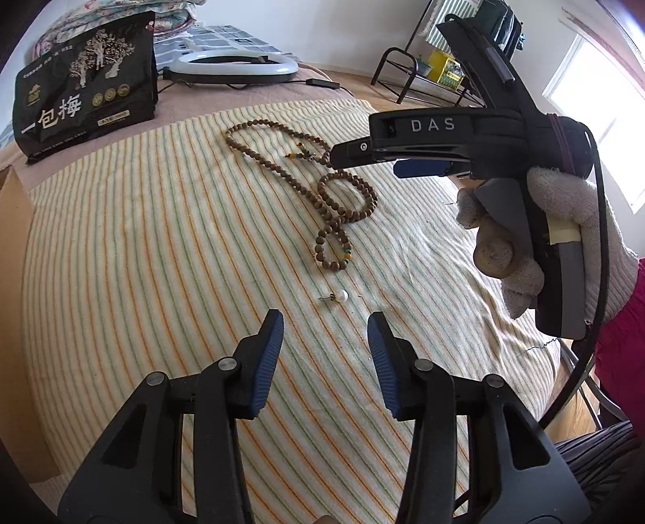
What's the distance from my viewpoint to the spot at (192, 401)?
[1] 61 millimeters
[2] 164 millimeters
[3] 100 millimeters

1

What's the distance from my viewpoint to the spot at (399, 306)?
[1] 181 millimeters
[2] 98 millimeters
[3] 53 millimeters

1

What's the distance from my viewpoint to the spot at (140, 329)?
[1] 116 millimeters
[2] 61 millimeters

1

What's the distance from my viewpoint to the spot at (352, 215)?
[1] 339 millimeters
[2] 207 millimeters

2

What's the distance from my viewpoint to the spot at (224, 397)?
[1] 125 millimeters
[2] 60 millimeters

2

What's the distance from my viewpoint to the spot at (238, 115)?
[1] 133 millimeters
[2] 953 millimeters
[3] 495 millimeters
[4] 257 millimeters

4

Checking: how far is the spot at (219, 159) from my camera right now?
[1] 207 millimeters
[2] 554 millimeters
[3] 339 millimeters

1

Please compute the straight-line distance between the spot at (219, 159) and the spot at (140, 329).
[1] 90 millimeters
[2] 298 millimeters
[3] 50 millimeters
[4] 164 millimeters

4

